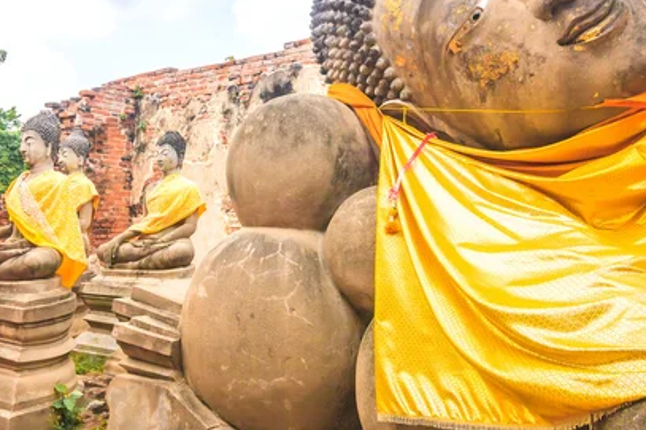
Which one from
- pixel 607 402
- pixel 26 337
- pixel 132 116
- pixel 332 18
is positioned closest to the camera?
pixel 607 402

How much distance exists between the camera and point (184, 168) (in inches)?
350

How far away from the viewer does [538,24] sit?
4.54ft

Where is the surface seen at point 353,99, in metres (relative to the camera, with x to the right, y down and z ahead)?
(0.10, -0.39, 1.77)

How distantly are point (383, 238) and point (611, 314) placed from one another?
0.53 metres

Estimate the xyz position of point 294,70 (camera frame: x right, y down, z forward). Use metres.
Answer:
(-0.42, -2.10, 7.61)

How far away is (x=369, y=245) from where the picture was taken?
1504mm

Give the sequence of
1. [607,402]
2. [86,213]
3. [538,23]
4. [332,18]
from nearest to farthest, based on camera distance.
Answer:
[607,402]
[538,23]
[332,18]
[86,213]

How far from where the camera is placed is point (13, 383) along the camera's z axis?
2179 mm

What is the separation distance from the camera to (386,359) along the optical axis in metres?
1.35

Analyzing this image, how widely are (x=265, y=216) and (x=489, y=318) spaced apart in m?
0.76

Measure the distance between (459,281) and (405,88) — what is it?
0.64 metres

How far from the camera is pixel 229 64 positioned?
874cm

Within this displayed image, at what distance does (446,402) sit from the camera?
1266mm

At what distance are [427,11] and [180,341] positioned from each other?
4.28ft

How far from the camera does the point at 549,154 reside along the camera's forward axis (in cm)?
143

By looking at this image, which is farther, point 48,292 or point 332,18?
point 48,292

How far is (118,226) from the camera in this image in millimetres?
9507

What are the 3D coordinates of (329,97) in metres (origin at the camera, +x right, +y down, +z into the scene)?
(0.02, -0.40, 1.78)

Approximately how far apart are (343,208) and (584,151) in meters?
0.65

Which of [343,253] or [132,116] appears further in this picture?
[132,116]

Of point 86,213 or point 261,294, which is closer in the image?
point 261,294

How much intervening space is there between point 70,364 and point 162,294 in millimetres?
848
